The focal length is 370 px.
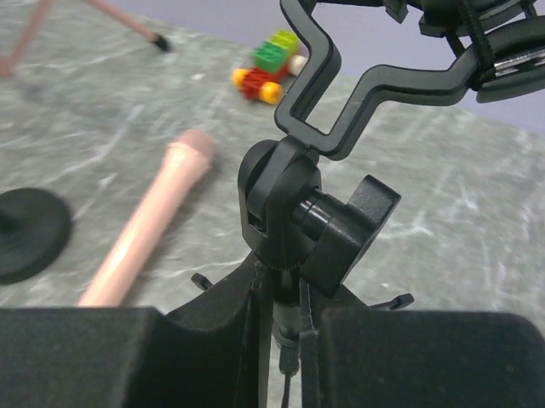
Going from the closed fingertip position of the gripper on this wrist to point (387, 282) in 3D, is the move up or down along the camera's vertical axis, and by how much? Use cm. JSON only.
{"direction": "down", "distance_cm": 6.0}

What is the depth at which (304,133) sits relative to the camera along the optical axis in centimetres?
8.4

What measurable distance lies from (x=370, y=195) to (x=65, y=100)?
555mm

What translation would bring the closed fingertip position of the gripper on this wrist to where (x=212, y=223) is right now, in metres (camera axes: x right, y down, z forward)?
(-0.071, 0.004, 0.258)

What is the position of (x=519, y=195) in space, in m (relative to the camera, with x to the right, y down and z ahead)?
(0.281, -0.009, 0.396)

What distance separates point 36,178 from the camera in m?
0.458

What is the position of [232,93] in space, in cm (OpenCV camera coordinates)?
(-5.3, -15.1, 51.0)

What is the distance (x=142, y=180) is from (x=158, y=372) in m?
0.430

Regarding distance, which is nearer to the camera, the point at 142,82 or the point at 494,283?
the point at 494,283

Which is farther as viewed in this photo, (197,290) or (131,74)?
(131,74)

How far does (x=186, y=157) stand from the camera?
0.403 m

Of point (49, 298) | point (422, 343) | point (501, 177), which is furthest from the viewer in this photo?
point (501, 177)

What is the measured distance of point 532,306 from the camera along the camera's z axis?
0.335 meters

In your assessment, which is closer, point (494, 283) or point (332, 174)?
point (494, 283)

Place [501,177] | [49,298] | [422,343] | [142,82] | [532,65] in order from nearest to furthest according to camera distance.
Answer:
[422,343], [532,65], [49,298], [501,177], [142,82]

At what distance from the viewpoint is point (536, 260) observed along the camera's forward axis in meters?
0.357

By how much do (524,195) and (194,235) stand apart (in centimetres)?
37.2

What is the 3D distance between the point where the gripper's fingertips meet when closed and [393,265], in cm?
25.2

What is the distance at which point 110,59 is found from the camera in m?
0.565

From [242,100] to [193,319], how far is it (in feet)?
1.502

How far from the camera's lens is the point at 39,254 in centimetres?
38.8

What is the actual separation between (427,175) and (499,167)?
0.294ft

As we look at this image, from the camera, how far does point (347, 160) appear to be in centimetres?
43.8

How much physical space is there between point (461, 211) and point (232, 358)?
396 millimetres

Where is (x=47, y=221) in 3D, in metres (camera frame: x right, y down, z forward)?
(-0.236, 0.018, 0.406)

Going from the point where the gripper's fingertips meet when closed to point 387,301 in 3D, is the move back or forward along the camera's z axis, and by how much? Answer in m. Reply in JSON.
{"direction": "forward", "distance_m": 0.200}

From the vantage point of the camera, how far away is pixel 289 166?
0.275ft
